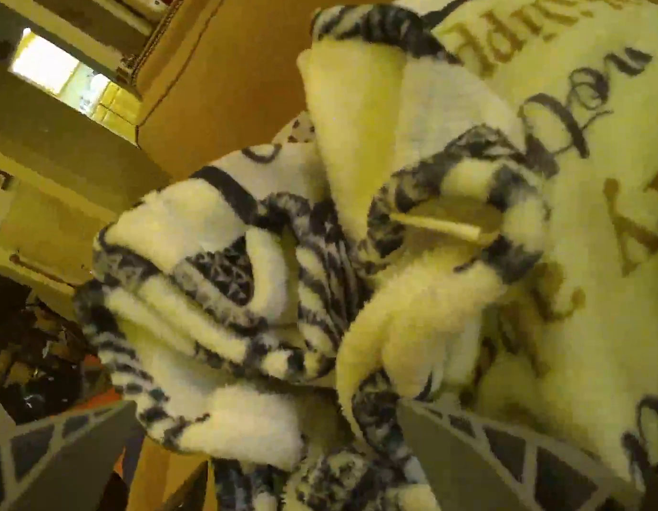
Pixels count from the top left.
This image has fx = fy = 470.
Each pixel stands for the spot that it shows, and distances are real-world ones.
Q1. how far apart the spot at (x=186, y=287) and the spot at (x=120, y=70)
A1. Roughly 1884 millimeters

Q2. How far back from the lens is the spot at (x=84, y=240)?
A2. Roughly 3523 millimeters

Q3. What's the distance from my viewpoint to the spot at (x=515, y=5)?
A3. Roughly 207 millimeters

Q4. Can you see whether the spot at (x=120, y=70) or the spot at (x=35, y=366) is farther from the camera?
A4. The spot at (x=35, y=366)

